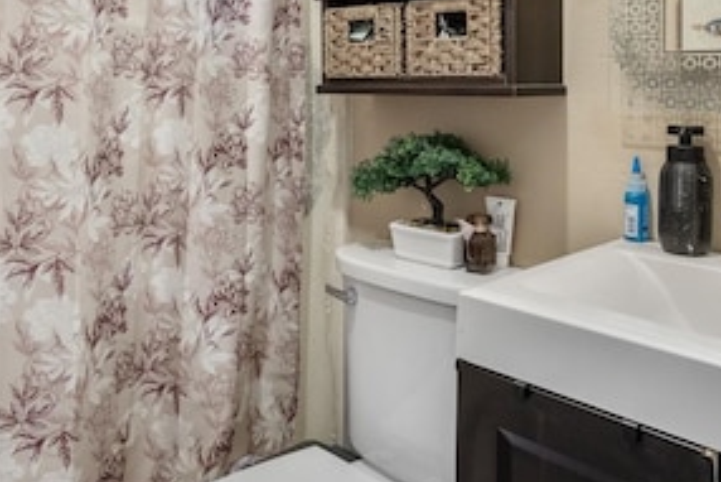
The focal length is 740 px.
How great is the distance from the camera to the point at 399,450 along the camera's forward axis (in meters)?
1.36

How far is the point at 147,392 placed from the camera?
161cm

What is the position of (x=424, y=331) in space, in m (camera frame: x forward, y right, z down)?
(1.28, 0.11, 0.15)

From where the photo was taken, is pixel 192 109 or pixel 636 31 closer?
pixel 636 31

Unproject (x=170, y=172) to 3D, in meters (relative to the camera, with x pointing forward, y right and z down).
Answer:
(1.53, -0.38, -0.14)

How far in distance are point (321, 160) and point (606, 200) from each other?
2.48 feet

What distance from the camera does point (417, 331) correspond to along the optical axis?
4.24 ft

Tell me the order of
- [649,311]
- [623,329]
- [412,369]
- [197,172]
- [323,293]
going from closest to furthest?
1. [623,329]
2. [649,311]
3. [412,369]
4. [197,172]
5. [323,293]

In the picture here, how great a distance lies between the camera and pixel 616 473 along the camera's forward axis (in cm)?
82

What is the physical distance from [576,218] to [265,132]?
696 millimetres

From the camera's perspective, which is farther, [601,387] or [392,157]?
[392,157]

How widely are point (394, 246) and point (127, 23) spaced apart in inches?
26.4

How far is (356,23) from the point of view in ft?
4.67

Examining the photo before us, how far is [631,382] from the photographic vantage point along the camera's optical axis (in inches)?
30.9

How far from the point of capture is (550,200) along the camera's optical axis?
1324 mm

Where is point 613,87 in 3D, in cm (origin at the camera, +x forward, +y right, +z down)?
(120, 43, -26)

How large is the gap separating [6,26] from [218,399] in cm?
84

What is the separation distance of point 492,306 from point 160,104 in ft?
2.89

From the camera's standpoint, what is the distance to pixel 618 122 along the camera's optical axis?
3.95ft

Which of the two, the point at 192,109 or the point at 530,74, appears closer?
the point at 530,74

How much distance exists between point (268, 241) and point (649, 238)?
0.87 metres

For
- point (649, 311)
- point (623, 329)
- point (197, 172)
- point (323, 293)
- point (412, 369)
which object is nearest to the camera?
point (623, 329)

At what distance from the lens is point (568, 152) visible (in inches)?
50.5
